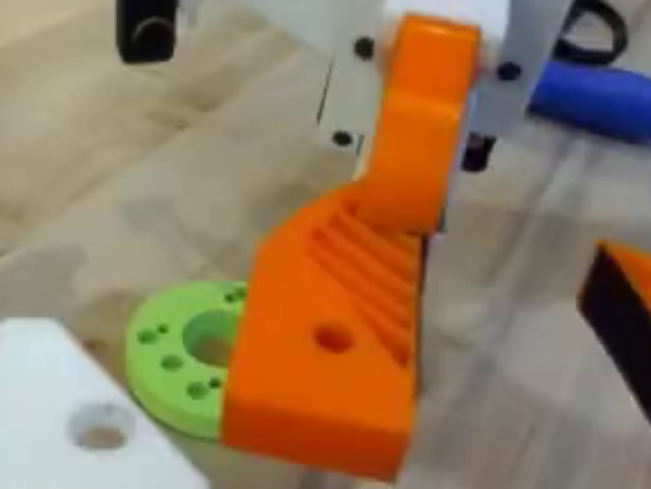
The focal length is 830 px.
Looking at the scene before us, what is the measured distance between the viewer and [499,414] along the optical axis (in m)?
0.403

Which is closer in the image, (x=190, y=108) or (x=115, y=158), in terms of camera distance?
(x=115, y=158)

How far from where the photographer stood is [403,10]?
21.8cm

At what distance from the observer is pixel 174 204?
1.607ft

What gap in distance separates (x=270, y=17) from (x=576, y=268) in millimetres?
265

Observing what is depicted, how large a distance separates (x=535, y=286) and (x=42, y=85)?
0.363 meters

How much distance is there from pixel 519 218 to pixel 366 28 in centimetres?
28.8

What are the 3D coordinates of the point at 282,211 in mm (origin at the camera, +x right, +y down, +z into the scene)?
(-27, -20, 503)

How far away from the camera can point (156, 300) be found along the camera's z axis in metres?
0.392

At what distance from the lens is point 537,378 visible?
42.8 centimetres

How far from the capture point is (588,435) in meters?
0.403

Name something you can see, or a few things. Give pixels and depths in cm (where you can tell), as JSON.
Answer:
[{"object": "bright green holed disc", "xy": [183, 350], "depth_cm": 36.8}, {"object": "holder", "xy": [55, 458]}]

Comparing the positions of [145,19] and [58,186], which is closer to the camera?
[145,19]

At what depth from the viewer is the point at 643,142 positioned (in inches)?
25.71

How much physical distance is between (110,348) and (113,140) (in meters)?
0.194

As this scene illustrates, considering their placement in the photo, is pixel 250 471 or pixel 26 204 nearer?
pixel 250 471

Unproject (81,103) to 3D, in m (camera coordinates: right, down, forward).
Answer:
(-0.173, -0.100, 0.570)

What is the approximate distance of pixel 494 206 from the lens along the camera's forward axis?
0.549 meters
